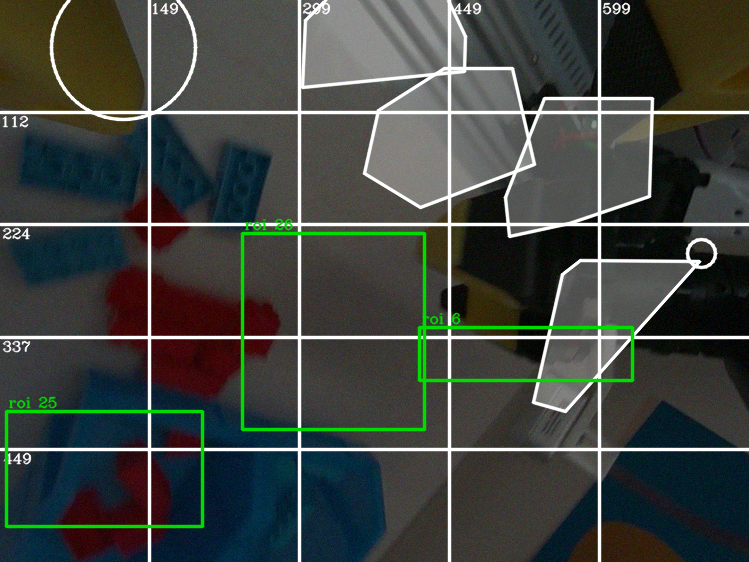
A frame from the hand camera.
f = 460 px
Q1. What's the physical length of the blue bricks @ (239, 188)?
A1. 2.5 inches

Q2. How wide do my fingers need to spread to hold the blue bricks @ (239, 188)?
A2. 1.4 inches

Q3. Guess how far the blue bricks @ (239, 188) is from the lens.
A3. 13.5 inches

